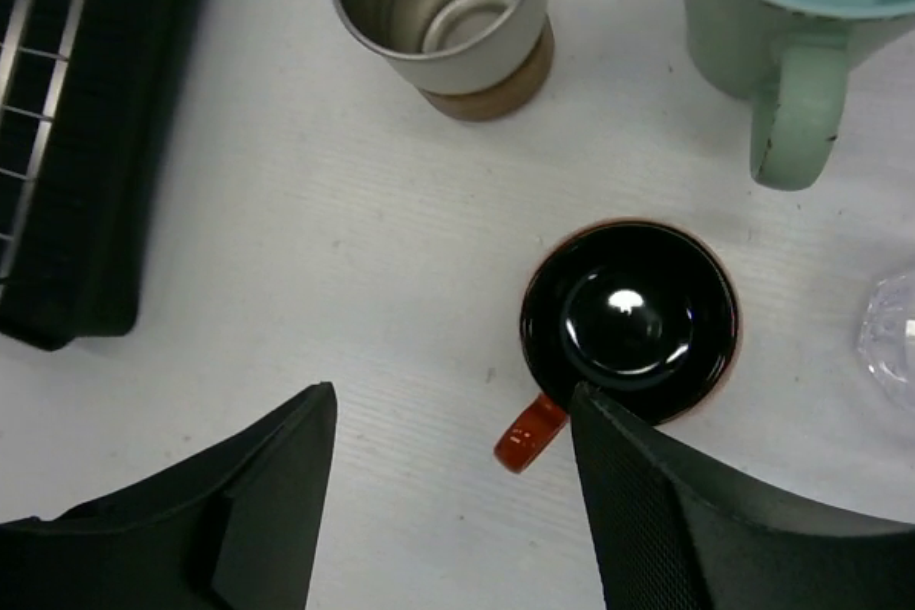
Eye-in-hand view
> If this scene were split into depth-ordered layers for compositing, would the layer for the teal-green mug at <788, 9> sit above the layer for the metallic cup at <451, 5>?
Yes.
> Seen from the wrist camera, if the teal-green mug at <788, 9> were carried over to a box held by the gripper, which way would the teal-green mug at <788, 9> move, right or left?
Left.
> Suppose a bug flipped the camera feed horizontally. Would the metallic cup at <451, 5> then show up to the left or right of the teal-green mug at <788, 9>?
Right.
